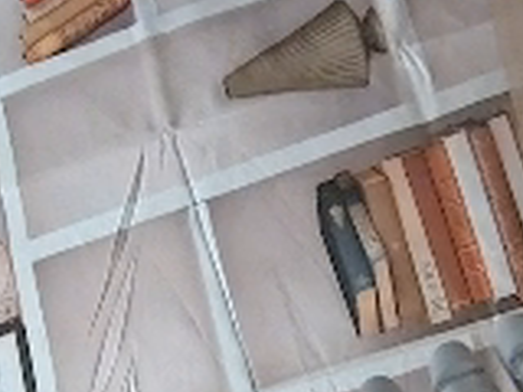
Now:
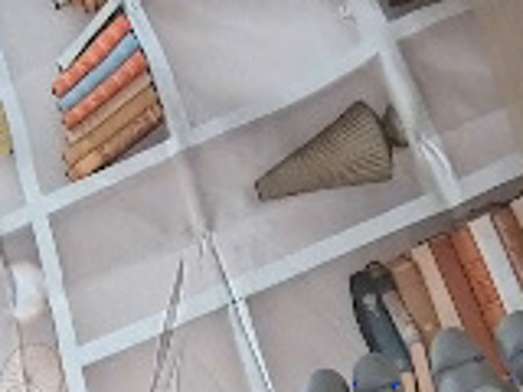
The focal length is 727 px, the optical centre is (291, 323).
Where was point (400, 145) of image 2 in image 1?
[379, 50]
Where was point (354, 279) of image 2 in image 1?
[322, 188]
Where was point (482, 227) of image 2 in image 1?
[457, 143]
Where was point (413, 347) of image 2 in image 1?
[377, 265]
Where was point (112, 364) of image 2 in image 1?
[64, 260]
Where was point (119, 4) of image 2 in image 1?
out of view
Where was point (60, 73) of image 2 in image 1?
out of view
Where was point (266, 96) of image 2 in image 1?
out of view
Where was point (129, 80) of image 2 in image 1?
out of view
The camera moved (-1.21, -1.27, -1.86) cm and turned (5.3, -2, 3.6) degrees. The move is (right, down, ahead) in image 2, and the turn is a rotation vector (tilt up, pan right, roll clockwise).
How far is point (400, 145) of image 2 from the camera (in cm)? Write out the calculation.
Same point in image 1: (379, 50)
Lens distortion: small, but non-square pixels can throw off triangulation
Depth by eye ~ 62.2 cm
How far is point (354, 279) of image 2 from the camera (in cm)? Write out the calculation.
Same point in image 1: (322, 188)
Lens distortion: small, but non-square pixels can throw off triangulation
Depth by eye ~ 60.0 cm
